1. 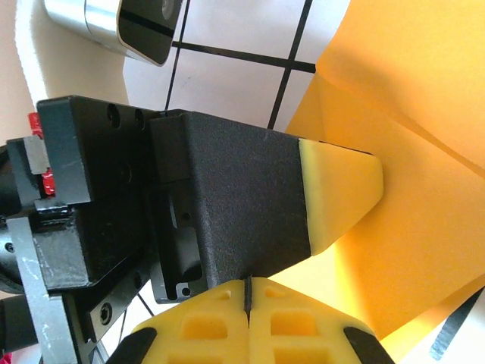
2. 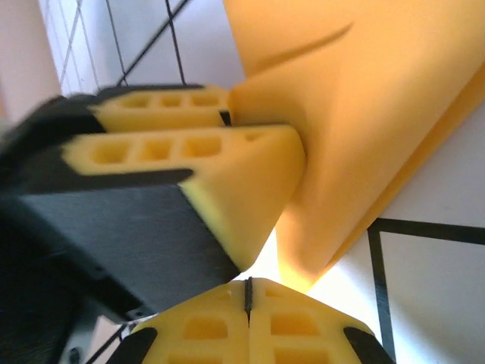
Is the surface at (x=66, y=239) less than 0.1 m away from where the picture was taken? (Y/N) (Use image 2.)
Y.

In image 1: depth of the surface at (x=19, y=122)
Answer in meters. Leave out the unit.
0.520

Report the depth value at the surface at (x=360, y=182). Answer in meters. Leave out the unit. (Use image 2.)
0.077

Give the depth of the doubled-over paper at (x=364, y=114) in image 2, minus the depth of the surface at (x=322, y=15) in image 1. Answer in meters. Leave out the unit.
-0.060

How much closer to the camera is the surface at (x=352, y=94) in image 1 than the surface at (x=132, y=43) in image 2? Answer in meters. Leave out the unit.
0.087

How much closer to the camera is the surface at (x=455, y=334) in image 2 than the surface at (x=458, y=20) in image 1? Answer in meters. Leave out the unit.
0.022

